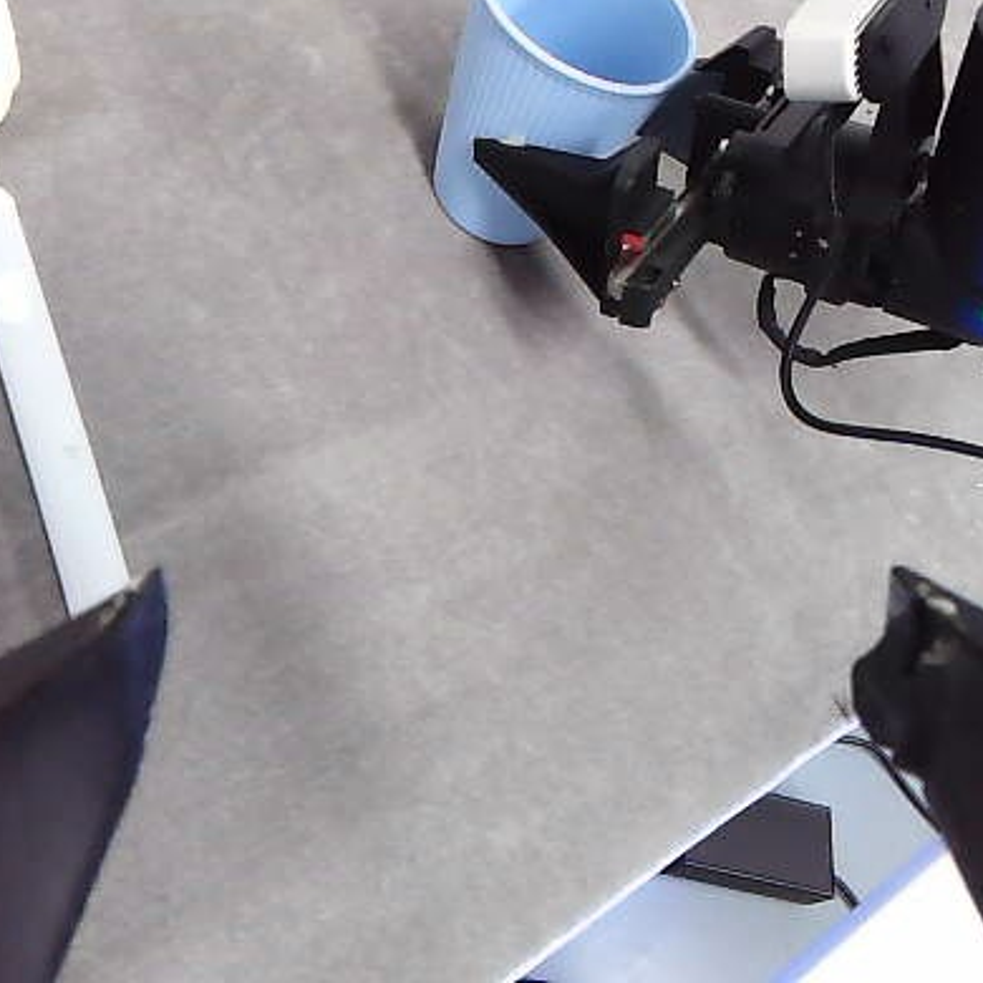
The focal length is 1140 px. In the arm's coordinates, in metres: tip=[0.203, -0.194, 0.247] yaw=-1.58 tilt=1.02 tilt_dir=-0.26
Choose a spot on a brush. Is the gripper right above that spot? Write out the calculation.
Brush: pixel (3, 275)
Where the gripper would land: (199, 947)
Offset right in the picture ~ -0.097 m
Offset up in the picture ~ 0.184 m
Picture right, in the arm's axes = (cos(yaw), sin(yaw)) = (cos(-1.58), sin(-1.58)) = (-0.009, -1.000)
Picture up, in the arm's axes = (-sin(yaw), cos(yaw)) = (1.000, -0.009)
Move = offset right * picture right + offset up * picture up = -0.097 * (-0.009, -1.000) + 0.184 * (1.000, -0.009) = (0.185, 0.095) m
Target = tip + move = (0.203, -0.194) + (0.185, 0.095) = (0.388, -0.099) m
Length of the move = sqrt(0.185**2 + 0.095**2) = 0.208 m
Lined up (within 0.02 m)? 0.208 >= 0.02, so no
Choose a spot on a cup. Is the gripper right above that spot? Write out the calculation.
Cup: pixel (545, 76)
Where the gripper would land: (199, 947)
Offset right in the picture ~ 0.056 m
Offset up in the picture ~ 0.254 m
Picture right, in the arm's axes = (cos(yaw), sin(yaw)) = (cos(-1.58), sin(-1.58)) = (-0.009, -1.000)
Picture up, in the arm's axes = (-sin(yaw), cos(yaw)) = (1.000, -0.009)
Move = offset right * picture right + offset up * picture up = 0.056 * (-0.009, -1.000) + 0.254 * (1.000, -0.009) = (0.253, -0.058) m
Target = tip + move = (0.203, -0.194) + (0.253, -0.058) = (0.456, -0.252) m
Length of the move = sqrt(0.253**2 + (-0.058)**2) = 0.260 m
Lined up (within 0.02 m)? 0.260 >= 0.02, so no
